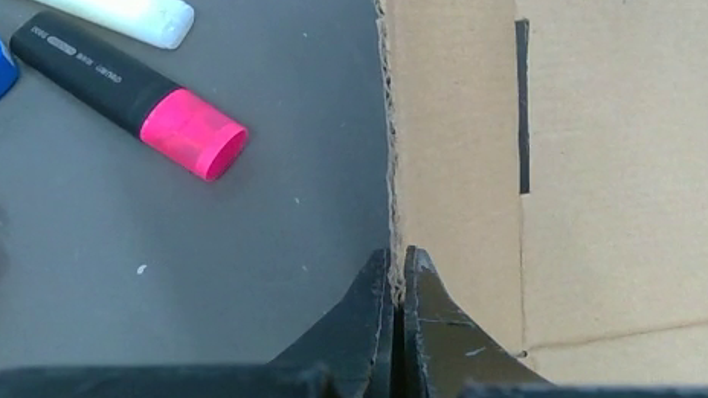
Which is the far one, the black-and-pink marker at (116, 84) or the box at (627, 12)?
The black-and-pink marker lies farther out.
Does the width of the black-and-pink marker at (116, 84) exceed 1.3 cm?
yes
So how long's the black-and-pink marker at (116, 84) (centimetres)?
10.5 cm.
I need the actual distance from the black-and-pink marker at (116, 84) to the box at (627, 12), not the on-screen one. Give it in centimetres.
Around 19.2 cm.
